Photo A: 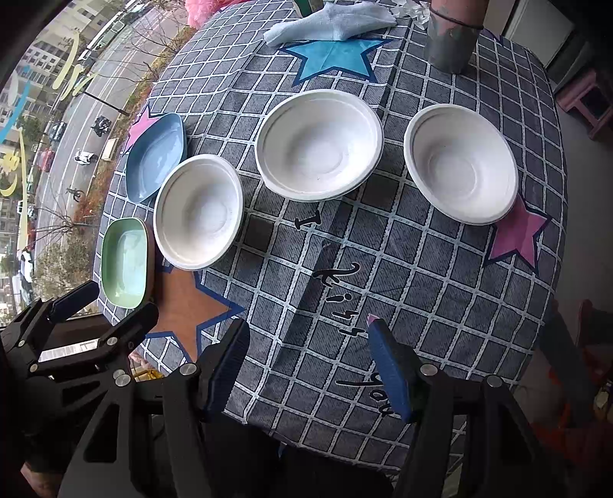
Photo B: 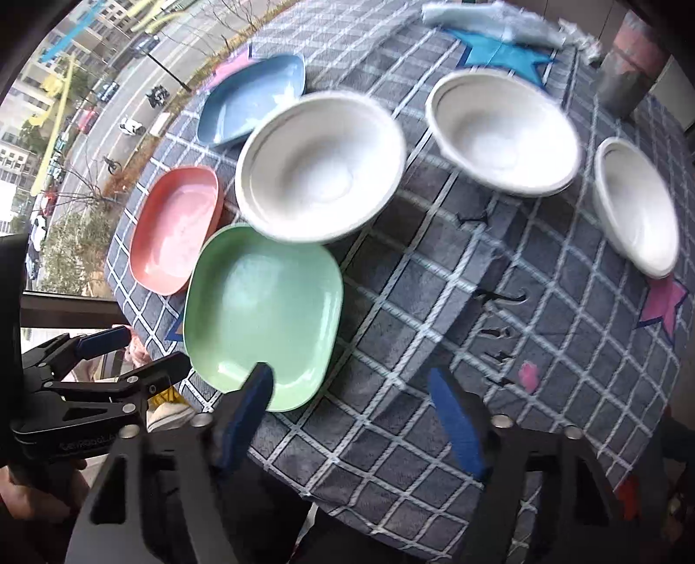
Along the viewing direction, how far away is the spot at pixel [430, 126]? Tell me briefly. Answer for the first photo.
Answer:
Somewhere near 191mm.
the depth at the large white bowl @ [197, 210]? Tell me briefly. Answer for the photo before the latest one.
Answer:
I'd say 279mm.
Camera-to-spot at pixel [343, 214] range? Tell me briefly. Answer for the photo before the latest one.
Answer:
239mm or so.
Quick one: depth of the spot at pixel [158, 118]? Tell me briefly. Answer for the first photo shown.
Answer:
Roughly 307mm.
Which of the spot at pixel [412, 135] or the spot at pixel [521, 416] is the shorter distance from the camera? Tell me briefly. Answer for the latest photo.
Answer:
Should be the spot at pixel [521, 416].
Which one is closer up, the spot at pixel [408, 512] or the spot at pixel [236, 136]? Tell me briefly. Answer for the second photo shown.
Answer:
That's the spot at pixel [408, 512].
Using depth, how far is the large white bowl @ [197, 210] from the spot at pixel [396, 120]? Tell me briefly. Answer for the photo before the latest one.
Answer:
It comes to 271mm.
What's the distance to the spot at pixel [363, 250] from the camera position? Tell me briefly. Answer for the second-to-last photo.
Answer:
Its depth is about 235mm.
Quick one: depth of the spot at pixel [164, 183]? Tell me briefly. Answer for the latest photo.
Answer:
Looks like 242mm.
